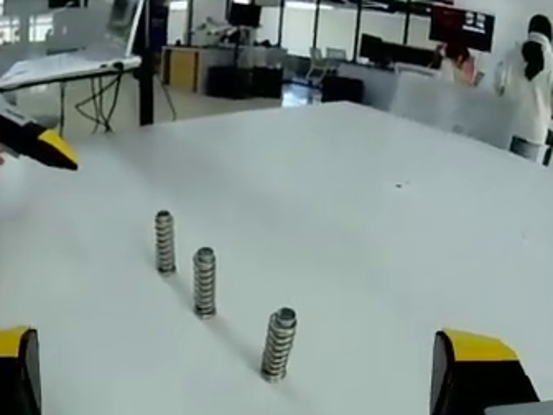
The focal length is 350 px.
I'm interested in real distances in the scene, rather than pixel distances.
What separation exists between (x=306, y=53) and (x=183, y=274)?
5.784 meters

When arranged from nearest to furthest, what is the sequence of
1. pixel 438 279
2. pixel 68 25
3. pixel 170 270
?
pixel 170 270 < pixel 438 279 < pixel 68 25

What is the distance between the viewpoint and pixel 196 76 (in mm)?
4926

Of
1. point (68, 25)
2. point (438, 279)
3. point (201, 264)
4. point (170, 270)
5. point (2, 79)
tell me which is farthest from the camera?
point (68, 25)

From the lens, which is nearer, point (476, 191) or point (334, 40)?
point (476, 191)

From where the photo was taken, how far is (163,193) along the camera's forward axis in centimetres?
43.2

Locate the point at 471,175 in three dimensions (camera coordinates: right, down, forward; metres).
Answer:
(0.412, -0.059, 0.647)

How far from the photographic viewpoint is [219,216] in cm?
39.7

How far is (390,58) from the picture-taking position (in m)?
4.606

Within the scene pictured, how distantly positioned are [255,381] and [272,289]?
0.320ft

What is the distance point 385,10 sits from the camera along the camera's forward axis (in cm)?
477.4

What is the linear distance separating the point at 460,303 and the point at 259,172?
1.150 feet

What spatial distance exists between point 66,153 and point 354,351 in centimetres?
28.5

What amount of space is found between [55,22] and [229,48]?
292.9 centimetres

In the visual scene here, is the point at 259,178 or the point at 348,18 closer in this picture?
the point at 259,178

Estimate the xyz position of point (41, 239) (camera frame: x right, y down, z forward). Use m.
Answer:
(-0.241, 0.038, 0.302)

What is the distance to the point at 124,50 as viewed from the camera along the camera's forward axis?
0.528 meters

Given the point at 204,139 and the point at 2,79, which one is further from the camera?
the point at 204,139

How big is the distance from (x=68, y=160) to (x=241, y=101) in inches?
188.05

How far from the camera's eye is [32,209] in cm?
34.9

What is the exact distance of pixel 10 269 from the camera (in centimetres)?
25.2

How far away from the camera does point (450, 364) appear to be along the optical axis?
84 mm

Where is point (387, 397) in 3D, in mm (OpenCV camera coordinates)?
(78, 126, 200)
